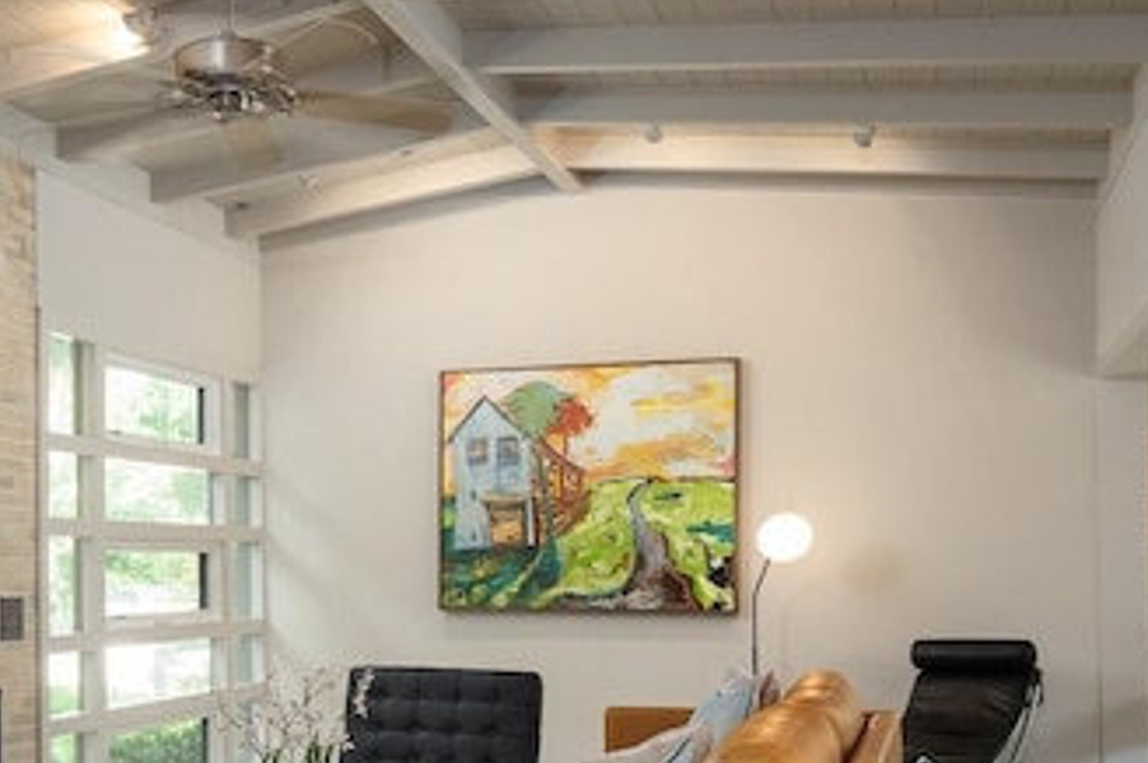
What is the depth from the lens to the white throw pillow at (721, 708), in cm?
383.2
